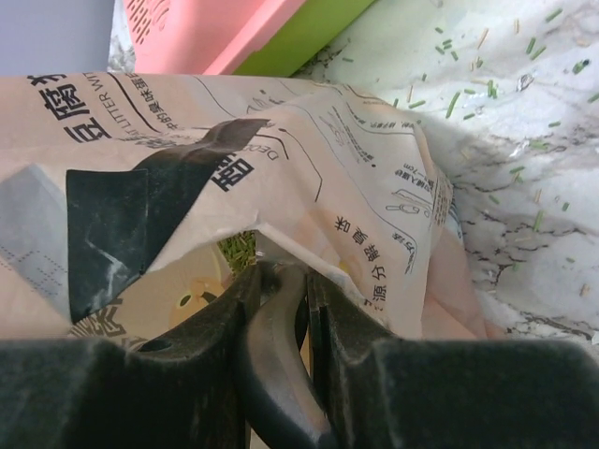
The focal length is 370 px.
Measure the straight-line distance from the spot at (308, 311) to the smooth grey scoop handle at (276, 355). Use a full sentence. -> The direct distance between the spot at (308, 311) and the smooth grey scoop handle at (276, 355) works out to 34mm.
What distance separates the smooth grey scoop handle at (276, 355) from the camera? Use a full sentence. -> From where the picture was taken, the smooth grey scoop handle at (276, 355) is about 79mm away.
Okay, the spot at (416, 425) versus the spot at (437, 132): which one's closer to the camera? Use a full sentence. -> Looking at the spot at (416, 425) and the spot at (437, 132), what sits nearer the lens is the spot at (416, 425).
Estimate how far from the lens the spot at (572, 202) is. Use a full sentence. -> The spot at (572, 202) has a depth from the camera of 180mm.
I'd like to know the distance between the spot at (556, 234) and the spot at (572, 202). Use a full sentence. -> As the crow flies, the spot at (556, 234) to the spot at (572, 202) is 17mm.
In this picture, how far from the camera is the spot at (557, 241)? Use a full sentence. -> In camera coordinates, the spot at (557, 241) has a depth of 185mm.
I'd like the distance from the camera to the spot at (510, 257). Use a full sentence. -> The camera is separated from the spot at (510, 257) by 200mm.
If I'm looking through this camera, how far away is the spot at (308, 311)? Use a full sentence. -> In camera coordinates, the spot at (308, 311) has a depth of 112mm.
